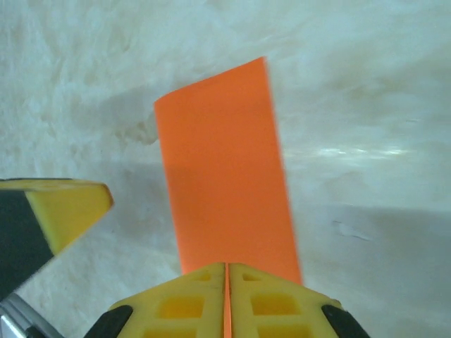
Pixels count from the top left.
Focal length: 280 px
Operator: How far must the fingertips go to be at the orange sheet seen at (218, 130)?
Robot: My estimate: 111 mm.
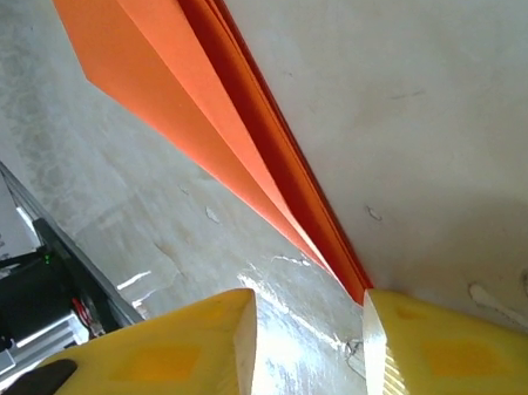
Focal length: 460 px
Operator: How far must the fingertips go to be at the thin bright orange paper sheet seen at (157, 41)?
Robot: My estimate: 78 mm.
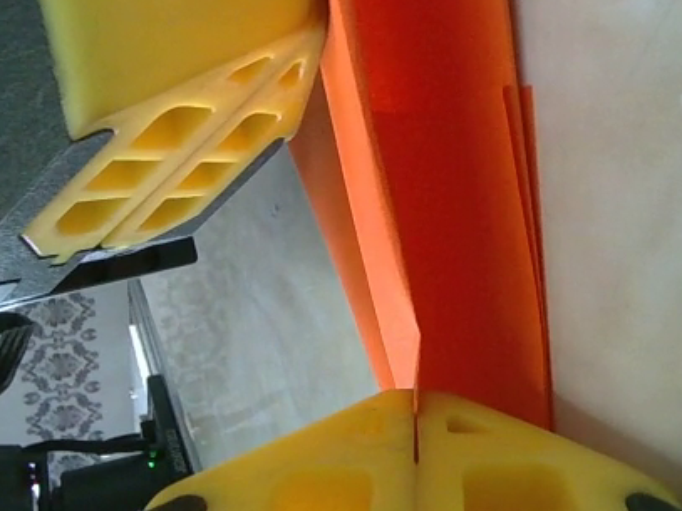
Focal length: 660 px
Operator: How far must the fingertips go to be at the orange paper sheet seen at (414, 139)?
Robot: My estimate: 41 mm.
